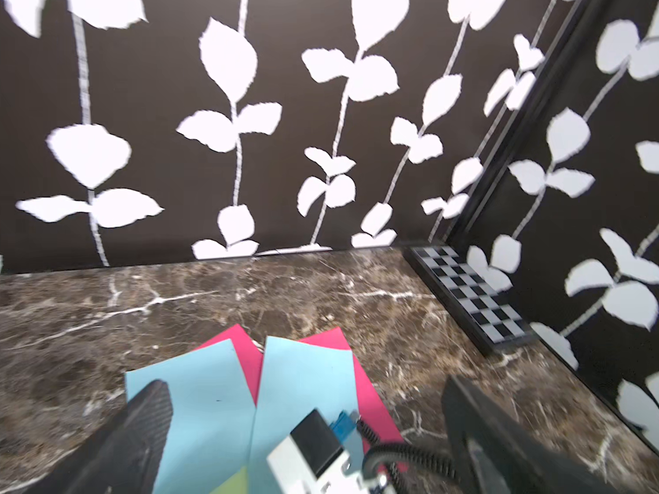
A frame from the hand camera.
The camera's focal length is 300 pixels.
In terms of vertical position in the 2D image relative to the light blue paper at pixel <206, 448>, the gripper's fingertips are further up.
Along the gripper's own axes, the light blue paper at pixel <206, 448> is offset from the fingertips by 118mm to the left, 308mm down and 144mm forward.
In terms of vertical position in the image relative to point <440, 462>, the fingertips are further up.
